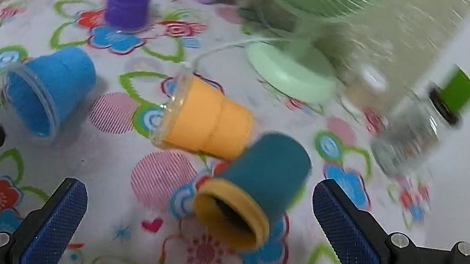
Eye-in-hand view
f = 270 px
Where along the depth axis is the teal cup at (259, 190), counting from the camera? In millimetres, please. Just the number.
193
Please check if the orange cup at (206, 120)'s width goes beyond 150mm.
No
